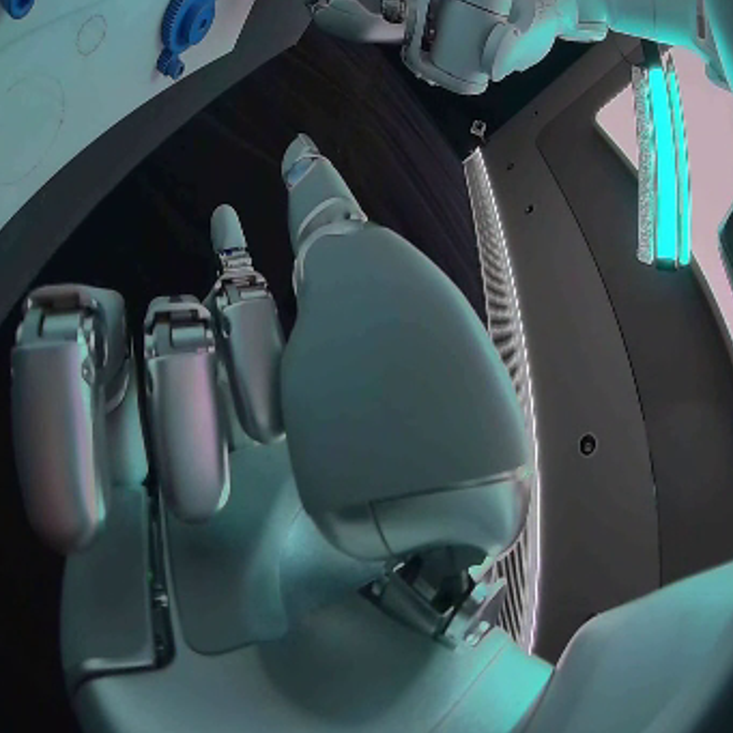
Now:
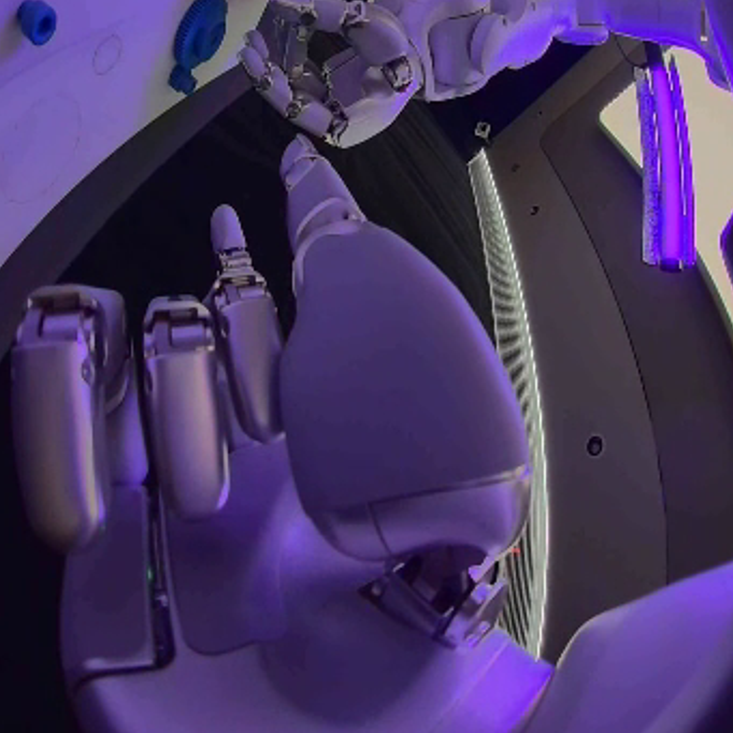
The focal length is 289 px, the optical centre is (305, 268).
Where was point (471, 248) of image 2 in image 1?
[466, 245]
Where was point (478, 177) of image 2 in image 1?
[473, 176]
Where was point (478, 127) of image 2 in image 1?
[474, 126]
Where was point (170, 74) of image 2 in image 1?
[158, 57]
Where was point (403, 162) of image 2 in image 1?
[398, 158]
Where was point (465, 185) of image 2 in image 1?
[460, 184]
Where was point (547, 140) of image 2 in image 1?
[543, 140]
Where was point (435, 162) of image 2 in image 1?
[430, 159]
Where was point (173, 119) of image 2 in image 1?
[161, 104]
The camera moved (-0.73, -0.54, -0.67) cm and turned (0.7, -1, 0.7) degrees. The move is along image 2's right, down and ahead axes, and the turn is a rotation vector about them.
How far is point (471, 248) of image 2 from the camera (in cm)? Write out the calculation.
Same point in image 1: (466, 245)
Lens distortion: too large to triangulate
Estimated depth ≈ 175.6 cm
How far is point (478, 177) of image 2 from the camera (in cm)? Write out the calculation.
Same point in image 1: (473, 176)
Lens distortion: too large to triangulate
Estimated depth ≈ 230.8 cm
